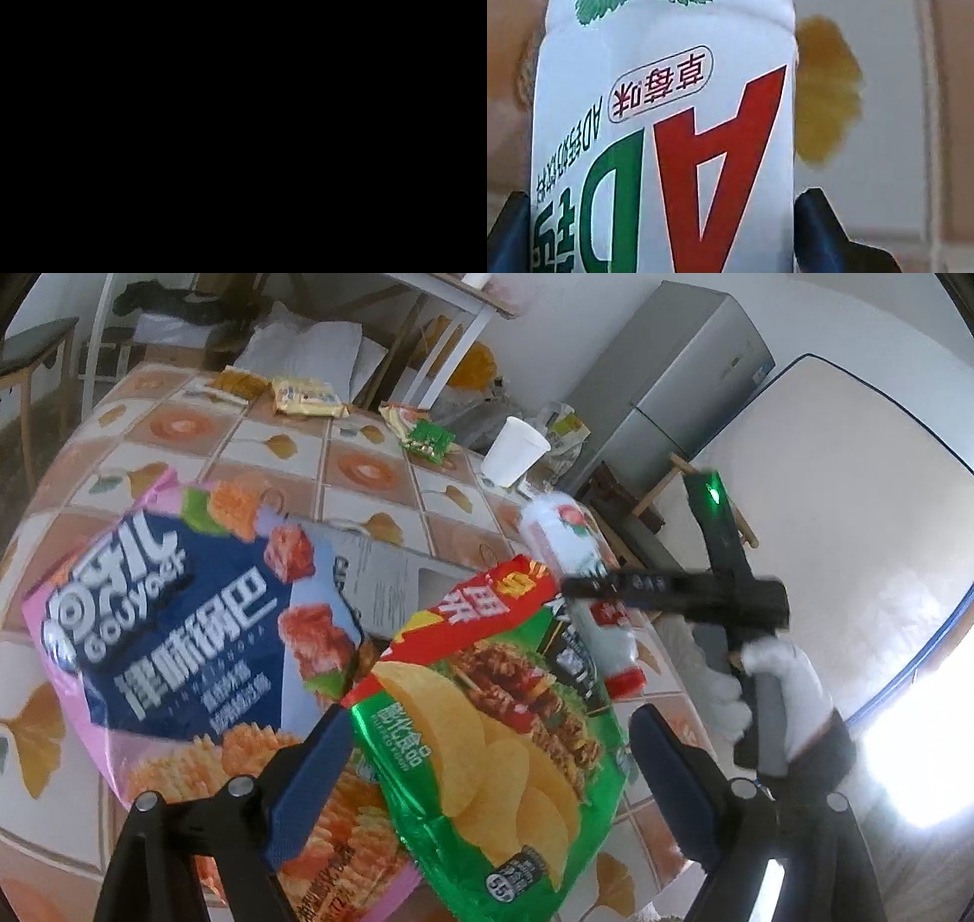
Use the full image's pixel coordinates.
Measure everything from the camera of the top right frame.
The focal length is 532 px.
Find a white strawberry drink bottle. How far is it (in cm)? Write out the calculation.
Pixel: (667, 25)
Opposite edges: (530, 212), (793, 216)
Apparent size = sqrt((793 - 530)**2 + (216 - 212)**2) = 263 px
Real size ~ 5.4 cm
Depth = focal length * real size / apparent size = 532 * 5.4 / 263 = 10.9 cm
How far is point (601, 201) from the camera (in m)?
0.10
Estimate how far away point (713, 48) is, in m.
0.11
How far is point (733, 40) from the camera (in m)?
0.11
